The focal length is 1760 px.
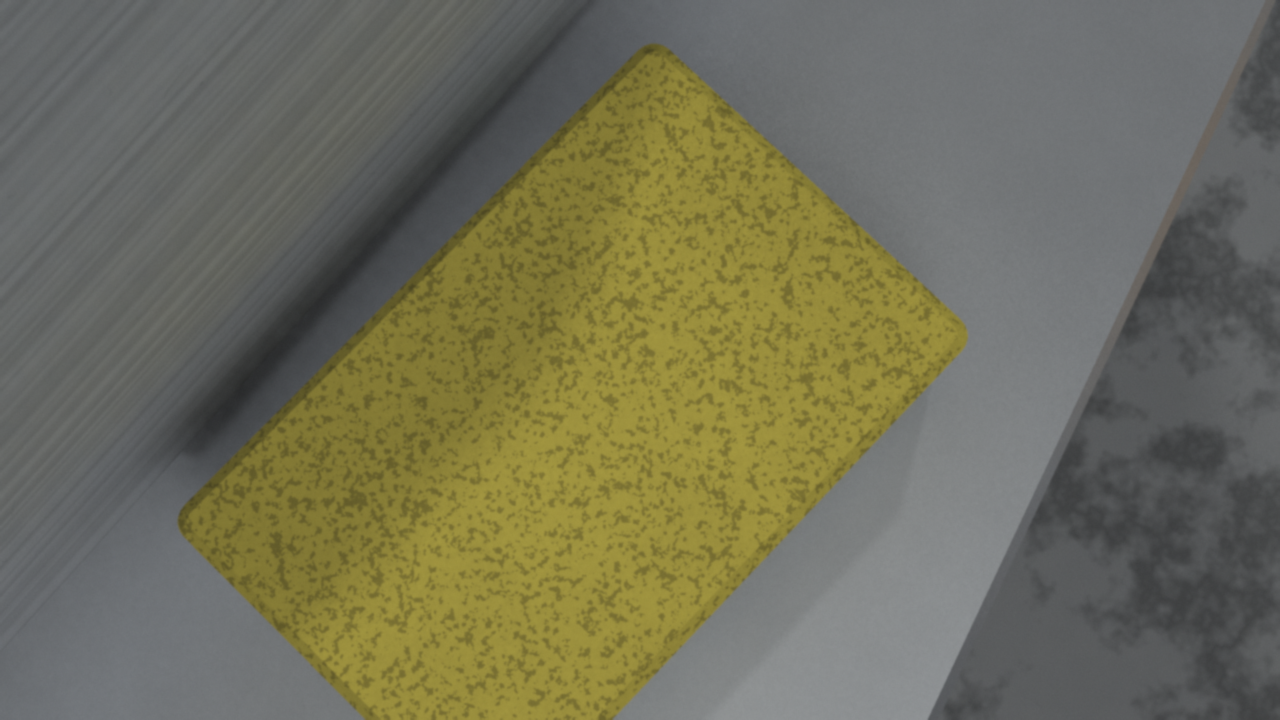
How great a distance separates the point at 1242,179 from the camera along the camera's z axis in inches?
38.58

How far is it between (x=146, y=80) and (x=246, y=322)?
0.10 metres

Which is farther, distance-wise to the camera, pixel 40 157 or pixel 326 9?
pixel 326 9

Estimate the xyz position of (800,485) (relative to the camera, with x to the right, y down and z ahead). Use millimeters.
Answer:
(25, 19, 272)

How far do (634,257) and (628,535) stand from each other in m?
0.04

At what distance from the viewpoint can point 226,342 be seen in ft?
0.93

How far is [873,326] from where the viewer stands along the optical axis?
10.86 inches

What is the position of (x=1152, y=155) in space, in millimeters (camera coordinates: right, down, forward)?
(91, -36, 312)

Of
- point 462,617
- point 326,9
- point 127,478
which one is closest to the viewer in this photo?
point 326,9

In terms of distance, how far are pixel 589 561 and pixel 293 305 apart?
0.07 metres

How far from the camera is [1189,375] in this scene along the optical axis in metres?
0.96

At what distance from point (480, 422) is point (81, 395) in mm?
60

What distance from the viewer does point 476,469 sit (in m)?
0.27

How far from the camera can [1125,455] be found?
0.96 meters

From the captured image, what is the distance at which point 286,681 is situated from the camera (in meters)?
0.30

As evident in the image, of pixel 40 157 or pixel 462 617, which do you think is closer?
pixel 40 157

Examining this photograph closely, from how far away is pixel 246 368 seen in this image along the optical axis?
0.992 feet

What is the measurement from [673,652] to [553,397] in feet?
0.14

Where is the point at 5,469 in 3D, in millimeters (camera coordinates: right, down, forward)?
(-87, 15, 241)

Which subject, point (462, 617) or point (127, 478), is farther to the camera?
point (127, 478)

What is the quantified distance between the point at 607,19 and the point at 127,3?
0.489ft

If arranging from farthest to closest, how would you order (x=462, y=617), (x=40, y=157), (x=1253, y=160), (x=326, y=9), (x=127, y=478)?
(x=1253, y=160)
(x=127, y=478)
(x=462, y=617)
(x=326, y=9)
(x=40, y=157)

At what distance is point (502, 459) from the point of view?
0.27 meters
